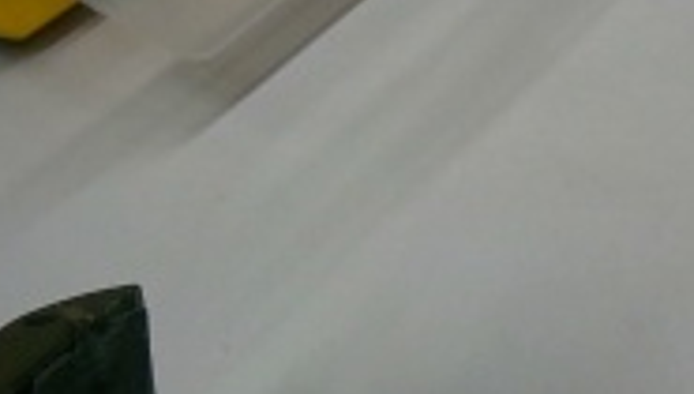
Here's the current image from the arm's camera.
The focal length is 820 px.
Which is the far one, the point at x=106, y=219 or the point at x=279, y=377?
the point at x=106, y=219
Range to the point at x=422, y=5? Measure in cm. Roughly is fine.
25 centimetres
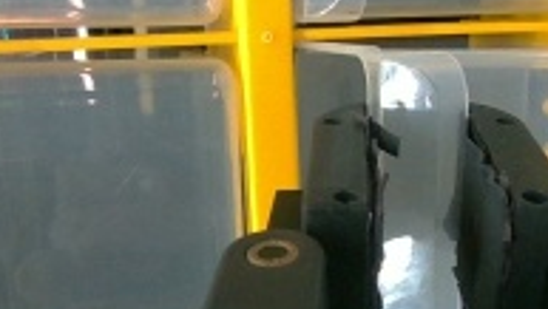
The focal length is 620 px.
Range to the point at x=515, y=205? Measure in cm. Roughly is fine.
7 centimetres
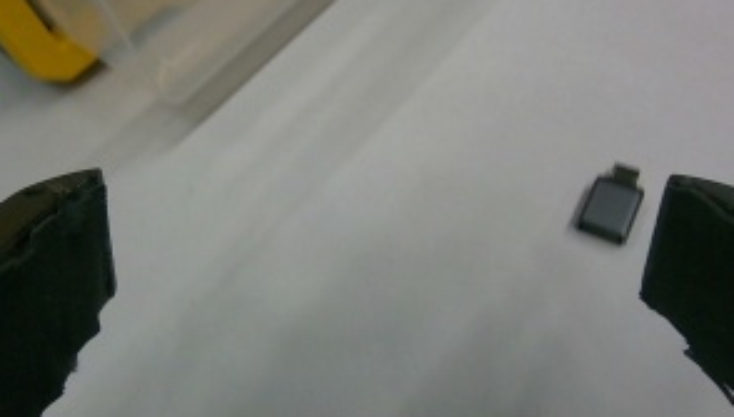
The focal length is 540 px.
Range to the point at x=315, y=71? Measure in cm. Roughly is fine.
22 centimetres
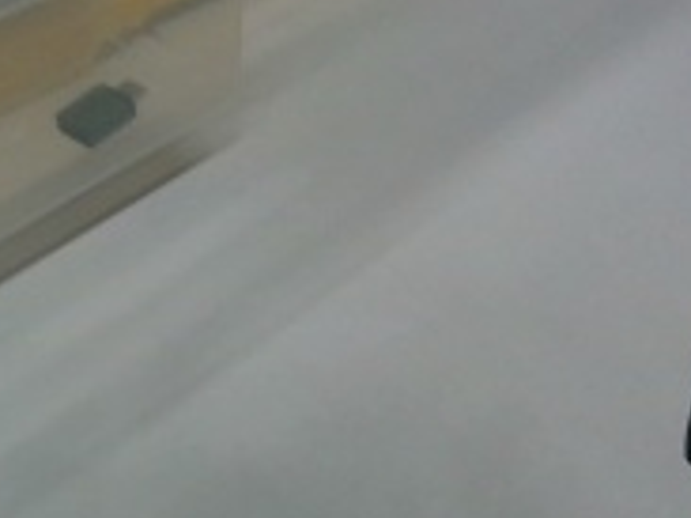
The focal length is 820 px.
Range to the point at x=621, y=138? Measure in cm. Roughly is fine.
28 centimetres
